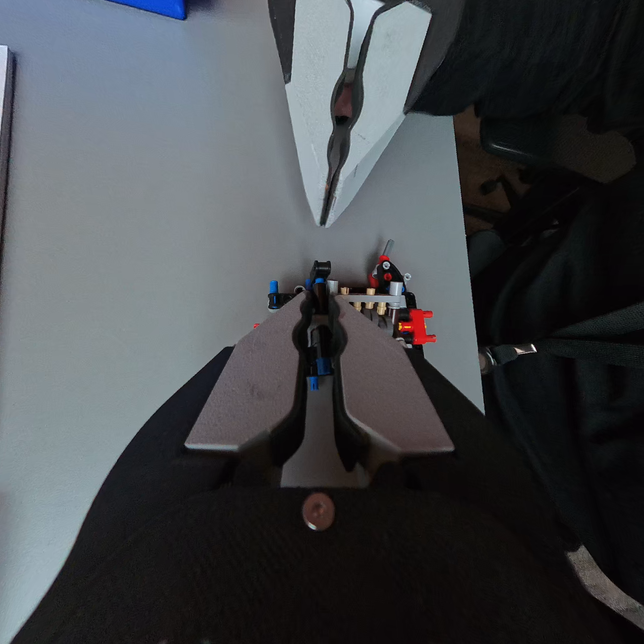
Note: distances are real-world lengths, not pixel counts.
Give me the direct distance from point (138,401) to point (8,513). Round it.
6 centimeters
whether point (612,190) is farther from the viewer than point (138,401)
yes
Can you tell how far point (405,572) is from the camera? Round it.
4 centimeters
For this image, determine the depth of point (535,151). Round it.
32 centimeters
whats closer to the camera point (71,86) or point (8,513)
point (8,513)
